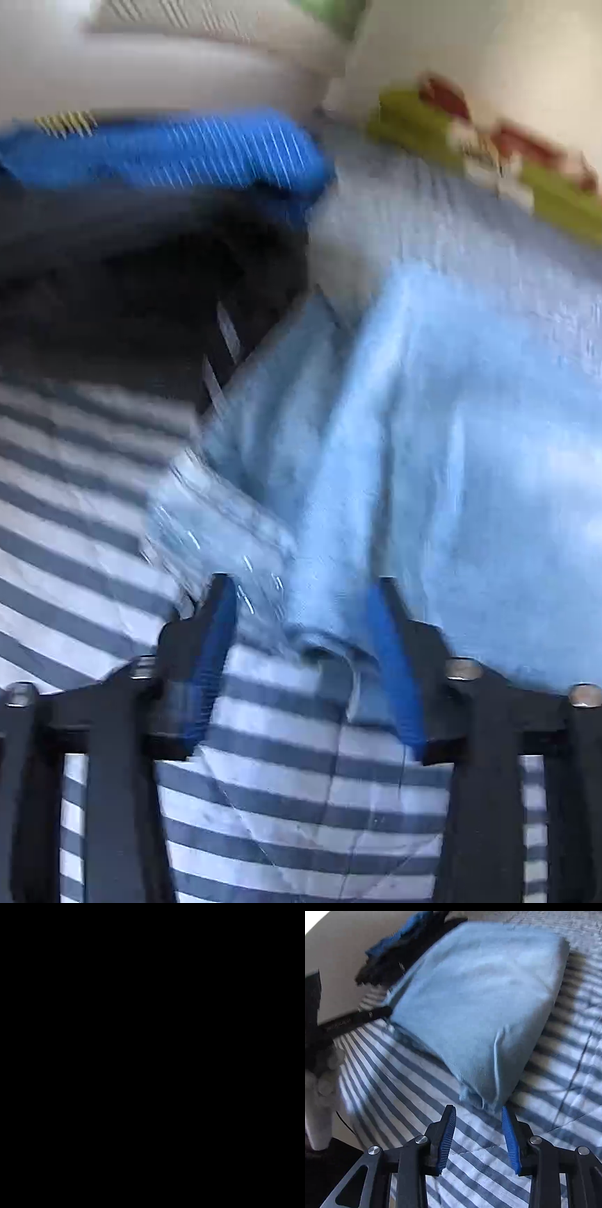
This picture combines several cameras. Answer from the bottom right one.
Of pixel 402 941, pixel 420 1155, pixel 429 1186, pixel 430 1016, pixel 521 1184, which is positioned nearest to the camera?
pixel 420 1155

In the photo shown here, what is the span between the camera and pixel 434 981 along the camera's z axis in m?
0.207

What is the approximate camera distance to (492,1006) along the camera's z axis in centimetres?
14.6

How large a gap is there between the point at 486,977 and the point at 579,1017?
0.113m

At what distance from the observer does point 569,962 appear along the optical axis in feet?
0.525

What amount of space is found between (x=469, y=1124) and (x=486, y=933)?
0.262 meters

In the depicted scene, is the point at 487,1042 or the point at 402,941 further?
the point at 402,941

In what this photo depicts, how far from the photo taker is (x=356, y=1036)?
37.0cm

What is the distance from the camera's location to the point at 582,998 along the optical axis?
0.131m

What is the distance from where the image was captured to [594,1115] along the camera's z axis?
0.087m

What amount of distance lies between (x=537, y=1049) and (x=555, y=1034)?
0.98 inches

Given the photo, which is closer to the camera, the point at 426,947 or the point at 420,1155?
the point at 420,1155

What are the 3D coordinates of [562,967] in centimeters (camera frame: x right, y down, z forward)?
(12.2, -11.2, 13.3)

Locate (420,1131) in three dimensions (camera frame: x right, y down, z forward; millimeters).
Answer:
(-38, 78, 163)

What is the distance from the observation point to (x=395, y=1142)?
0.173m

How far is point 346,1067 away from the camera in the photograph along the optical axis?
1.083 ft

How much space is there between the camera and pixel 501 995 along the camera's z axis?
147 mm

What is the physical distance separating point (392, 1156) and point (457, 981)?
192 mm

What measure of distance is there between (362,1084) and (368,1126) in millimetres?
84

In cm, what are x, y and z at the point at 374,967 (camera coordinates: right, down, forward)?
(-20.0, -22.0, 30.8)

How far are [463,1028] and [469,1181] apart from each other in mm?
145

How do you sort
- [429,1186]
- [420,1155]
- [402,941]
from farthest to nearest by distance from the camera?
[402,941], [429,1186], [420,1155]

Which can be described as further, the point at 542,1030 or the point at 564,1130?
the point at 542,1030
